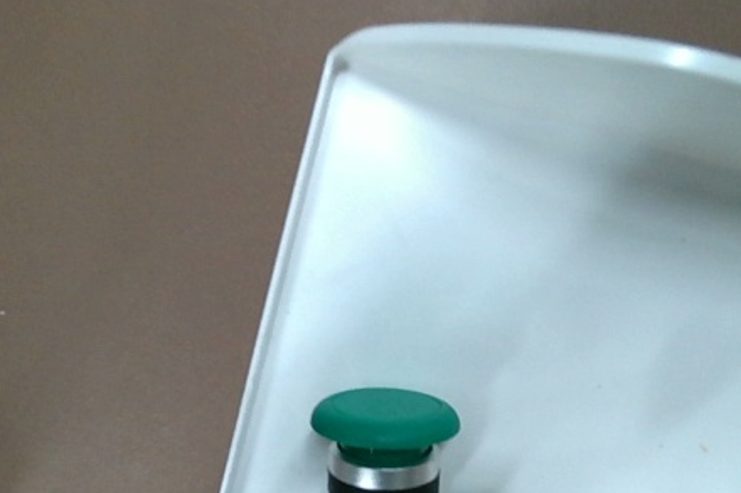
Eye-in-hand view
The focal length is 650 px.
Check the length of the green-capped push button. Give it in mm. Format: JSON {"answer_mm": 36}
